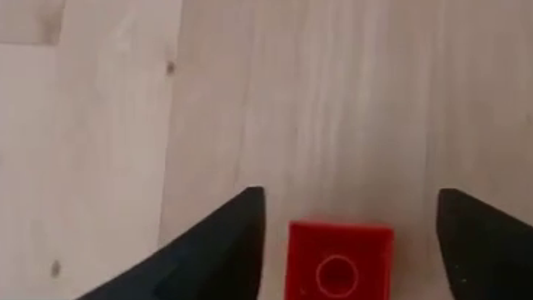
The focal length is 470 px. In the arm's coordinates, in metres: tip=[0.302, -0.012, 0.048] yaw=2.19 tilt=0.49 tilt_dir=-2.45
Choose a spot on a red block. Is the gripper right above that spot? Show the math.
Red block: pixel (338, 273)
Spot straight below the gripper: (345, 212)
Gap right in the image ≈ -0.003 m
Gap up in the image ≈ -0.018 m
Image right, in the arm's axes = (cos(yaw), sin(yaw)) = (cos(2.19), sin(2.19)) = (-0.580, 0.814)
Image up, in the arm's axes = (-sin(yaw), cos(yaw)) = (-0.814, -0.580)
Move = gap right × image right + gap up × image up = -0.003 × (-0.580, 0.814) + (-0.018) × (-0.814, -0.580) = (0.016, 0.008) m
Target = tip + move = (0.302, -0.012) + (0.016, 0.008) = (0.318, -0.004) m
Length of the move = √(0.016² + 0.008²) = 0.018 m
Lined up (within 0.02 m)? 0.018 < 0.02, so yes
